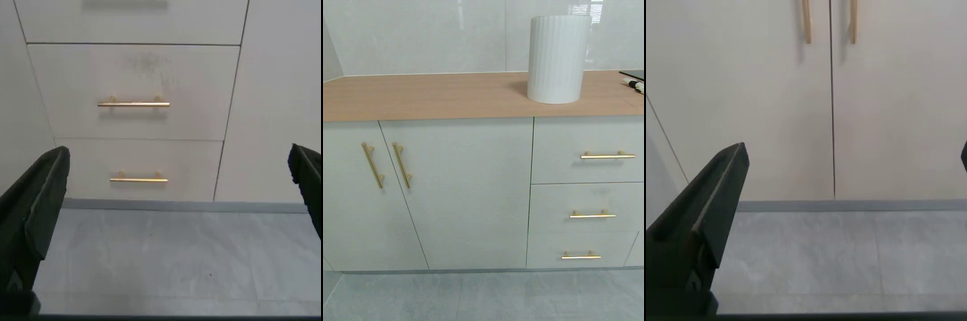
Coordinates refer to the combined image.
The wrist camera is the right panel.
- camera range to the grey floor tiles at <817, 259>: 856 mm.
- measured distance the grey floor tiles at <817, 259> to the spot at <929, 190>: 385 mm.
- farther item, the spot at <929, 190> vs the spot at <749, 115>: The spot at <929, 190>.
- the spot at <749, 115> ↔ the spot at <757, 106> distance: 33 mm.
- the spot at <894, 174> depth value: 775 mm.
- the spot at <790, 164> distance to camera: 769 mm.
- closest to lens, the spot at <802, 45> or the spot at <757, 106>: The spot at <802, 45>.
